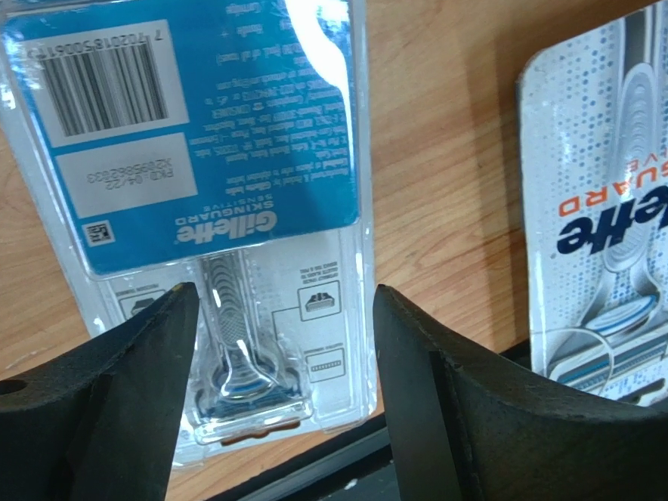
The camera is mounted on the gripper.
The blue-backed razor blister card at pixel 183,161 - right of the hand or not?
no
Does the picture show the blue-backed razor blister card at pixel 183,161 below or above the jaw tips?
above
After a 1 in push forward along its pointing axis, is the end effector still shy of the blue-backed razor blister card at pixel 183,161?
no
